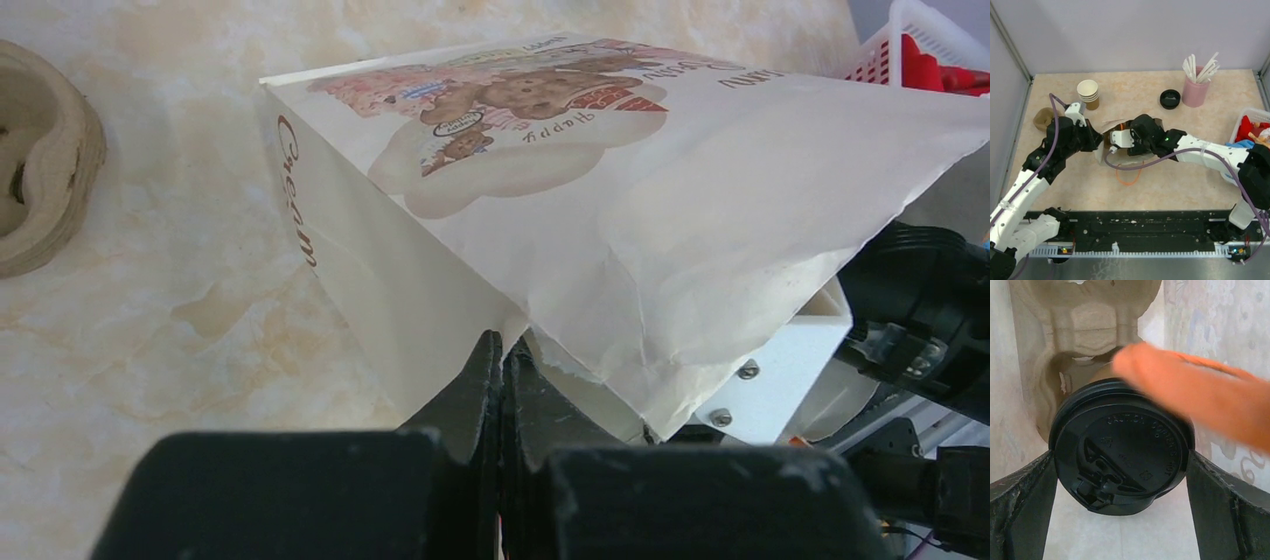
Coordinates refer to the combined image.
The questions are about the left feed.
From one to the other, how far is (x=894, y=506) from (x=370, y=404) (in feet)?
1.602

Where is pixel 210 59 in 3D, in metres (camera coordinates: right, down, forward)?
(-0.189, -0.142, 0.321)

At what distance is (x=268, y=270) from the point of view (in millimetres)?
318

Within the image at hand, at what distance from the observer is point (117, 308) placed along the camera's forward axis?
0.928 ft

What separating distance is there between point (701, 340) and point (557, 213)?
4.9 centimetres

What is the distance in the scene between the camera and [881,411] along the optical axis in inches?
21.65

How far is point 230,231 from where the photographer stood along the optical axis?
313mm

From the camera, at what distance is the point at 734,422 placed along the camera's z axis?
0.137 m

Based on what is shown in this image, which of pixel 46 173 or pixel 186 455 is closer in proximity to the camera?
pixel 186 455

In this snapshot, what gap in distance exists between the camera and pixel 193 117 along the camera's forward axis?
0.313 meters

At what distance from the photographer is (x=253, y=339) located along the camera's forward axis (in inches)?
12.20

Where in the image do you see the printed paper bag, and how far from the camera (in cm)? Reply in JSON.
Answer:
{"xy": [606, 197], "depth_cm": 13.1}

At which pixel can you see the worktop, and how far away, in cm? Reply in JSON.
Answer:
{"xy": [177, 304], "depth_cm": 29.5}

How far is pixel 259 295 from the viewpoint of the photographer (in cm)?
31.5

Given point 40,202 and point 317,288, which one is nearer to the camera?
point 40,202

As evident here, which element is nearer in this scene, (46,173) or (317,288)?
(46,173)

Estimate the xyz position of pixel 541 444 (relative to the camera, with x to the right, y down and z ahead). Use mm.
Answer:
(6, 24, 73)

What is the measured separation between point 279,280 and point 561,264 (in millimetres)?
253

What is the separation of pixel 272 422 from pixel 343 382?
48 millimetres
